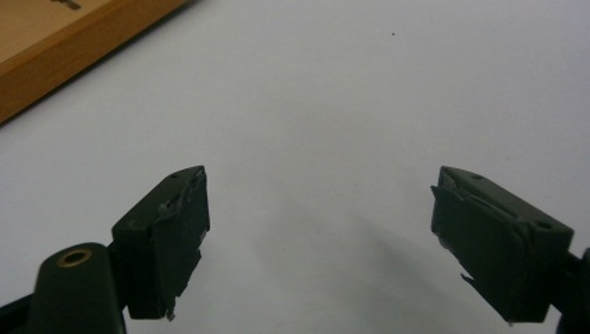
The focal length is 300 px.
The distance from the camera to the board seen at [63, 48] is 0.165 m.
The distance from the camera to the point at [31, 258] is 0.122 m.
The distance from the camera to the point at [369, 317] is 0.109 m.
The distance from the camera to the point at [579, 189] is 0.133 m.
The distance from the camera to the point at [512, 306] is 0.065 m.
